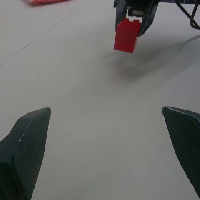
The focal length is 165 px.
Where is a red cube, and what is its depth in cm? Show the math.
Position in the image: (127, 35)
Opposite edges: (122, 51), (130, 21)
Apparent size = √((130 - 122)² + (51 - 21)²) = 31 px
True size ≈ 4.8 cm
Distance = focal length · true size / apparent size = 165 · 4.8 / 31 = 25.5 cm
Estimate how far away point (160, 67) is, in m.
0.301
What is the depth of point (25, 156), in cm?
6.4
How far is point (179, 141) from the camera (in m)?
0.084
